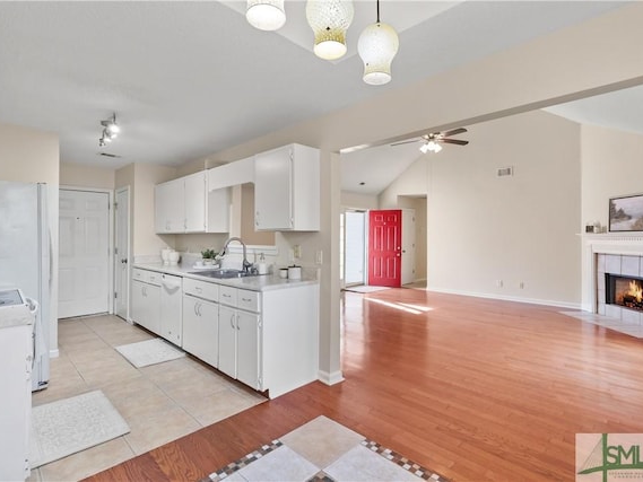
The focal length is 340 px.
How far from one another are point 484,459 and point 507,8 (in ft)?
7.93

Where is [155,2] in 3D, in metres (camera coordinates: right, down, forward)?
(-0.78, -1.12, 1.61)

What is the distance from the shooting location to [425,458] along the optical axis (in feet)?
6.42

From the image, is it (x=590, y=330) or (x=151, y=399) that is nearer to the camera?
(x=151, y=399)

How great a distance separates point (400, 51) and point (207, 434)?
270 cm

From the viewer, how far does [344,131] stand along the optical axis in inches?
113

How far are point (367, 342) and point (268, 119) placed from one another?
110 inches

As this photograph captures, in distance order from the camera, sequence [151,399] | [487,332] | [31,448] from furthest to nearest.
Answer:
[487,332] → [151,399] → [31,448]

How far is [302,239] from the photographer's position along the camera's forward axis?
10.7 ft

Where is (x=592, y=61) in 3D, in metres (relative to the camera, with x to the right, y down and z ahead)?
(1.35, -0.89, 1.64)

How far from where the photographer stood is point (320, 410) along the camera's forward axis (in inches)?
99.3

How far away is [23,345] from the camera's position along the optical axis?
5.54 ft

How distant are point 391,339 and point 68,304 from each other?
15.6ft

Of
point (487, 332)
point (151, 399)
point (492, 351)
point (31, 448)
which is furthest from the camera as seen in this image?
point (487, 332)

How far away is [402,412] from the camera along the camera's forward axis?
8.11ft

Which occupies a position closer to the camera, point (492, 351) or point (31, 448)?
point (31, 448)

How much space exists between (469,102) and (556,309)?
5234 mm

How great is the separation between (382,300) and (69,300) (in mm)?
5253

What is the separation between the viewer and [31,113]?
313 centimetres

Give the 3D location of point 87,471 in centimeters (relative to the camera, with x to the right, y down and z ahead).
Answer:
(-129, 128, 190)

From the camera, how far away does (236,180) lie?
148 inches

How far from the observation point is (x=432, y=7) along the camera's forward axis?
1.65 meters

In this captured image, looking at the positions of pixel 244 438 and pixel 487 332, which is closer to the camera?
pixel 244 438
